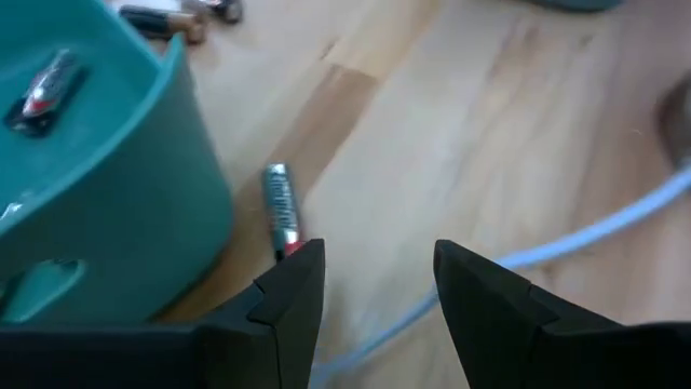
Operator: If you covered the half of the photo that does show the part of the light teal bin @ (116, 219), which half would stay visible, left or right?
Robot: right
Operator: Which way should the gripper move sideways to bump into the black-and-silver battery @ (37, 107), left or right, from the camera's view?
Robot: left
